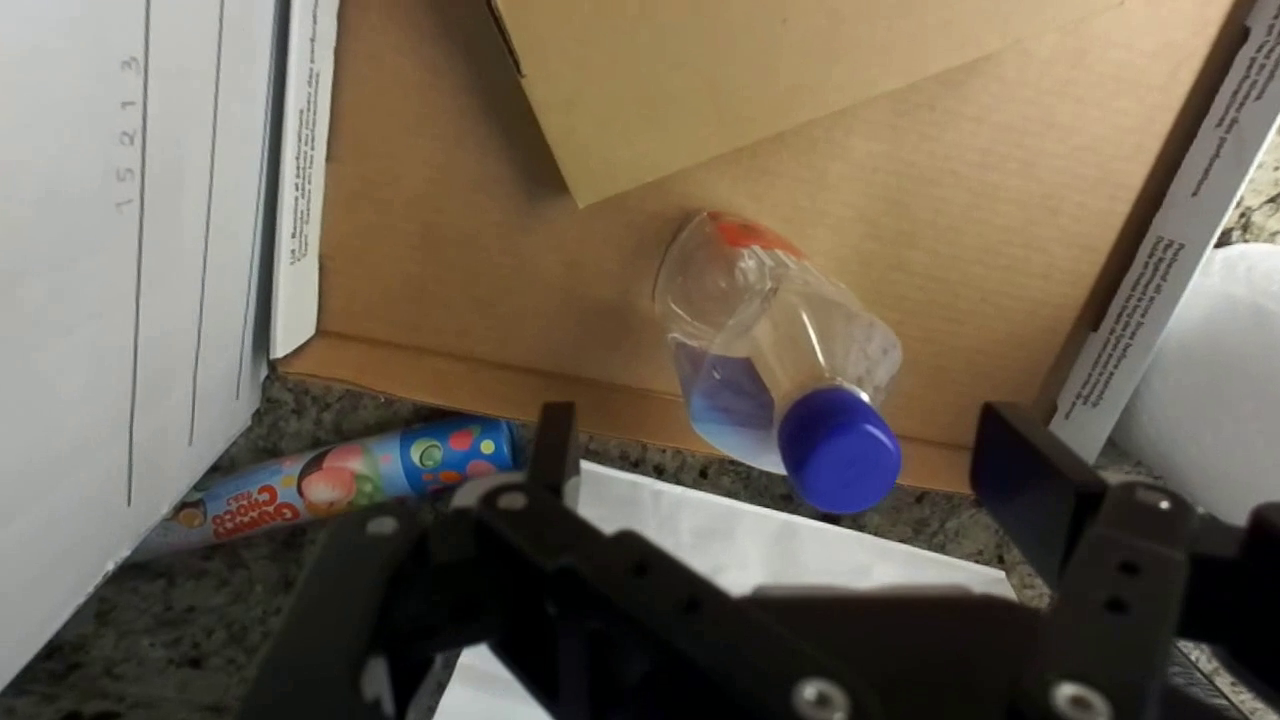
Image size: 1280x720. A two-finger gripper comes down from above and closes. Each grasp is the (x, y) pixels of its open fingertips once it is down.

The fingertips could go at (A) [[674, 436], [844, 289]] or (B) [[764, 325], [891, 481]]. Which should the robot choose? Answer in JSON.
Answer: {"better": "B", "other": "slips"}

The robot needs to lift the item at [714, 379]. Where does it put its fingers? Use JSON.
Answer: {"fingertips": [[716, 490], [887, 314]]}

